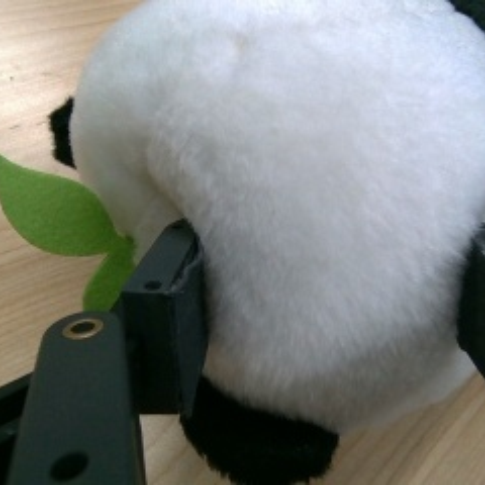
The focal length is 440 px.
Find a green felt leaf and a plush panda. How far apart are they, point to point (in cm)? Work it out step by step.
Green felt leaf: pixel (53, 211), depth ≈ 17.0 cm
Plush panda: pixel (346, 128), depth ≈ 9.5 cm
Gap in the image plane ≈ 10.4 cm
Depth gap = 17.0 − 9.5 = 7.5 cm
Straight-line distance = √(gap in the image plane² + depth gap²) = √(10.4² + 7.5²) = 12.8 cm
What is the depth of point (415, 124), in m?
0.096
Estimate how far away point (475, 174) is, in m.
0.089
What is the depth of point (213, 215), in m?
0.087
